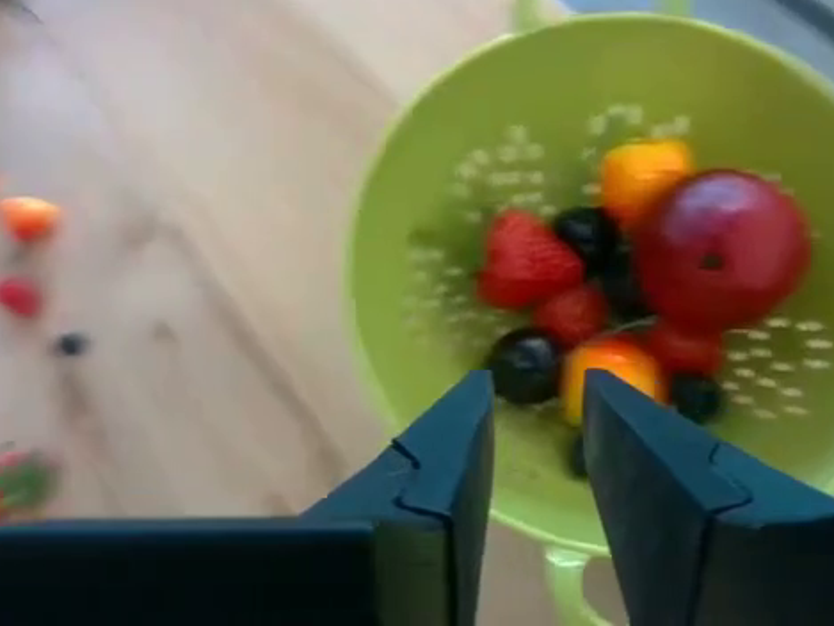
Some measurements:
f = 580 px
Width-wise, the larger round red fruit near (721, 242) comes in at 5 centimetres.
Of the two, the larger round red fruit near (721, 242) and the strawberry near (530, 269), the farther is the strawberry.
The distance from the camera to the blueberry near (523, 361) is 18 centimetres.
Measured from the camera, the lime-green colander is 19 centimetres away.
